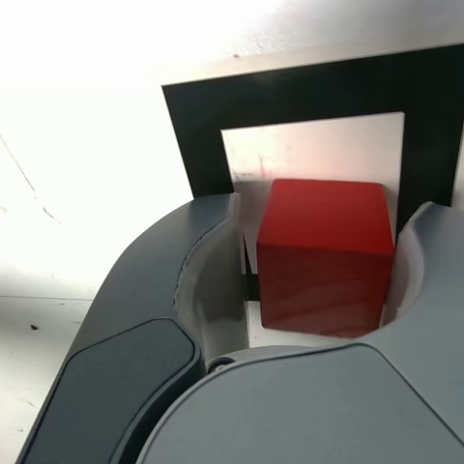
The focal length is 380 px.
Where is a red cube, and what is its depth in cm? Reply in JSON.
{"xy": [326, 244], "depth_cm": 11.0}
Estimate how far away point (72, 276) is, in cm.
20.7
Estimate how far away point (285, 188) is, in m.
0.14
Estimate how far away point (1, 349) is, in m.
0.28
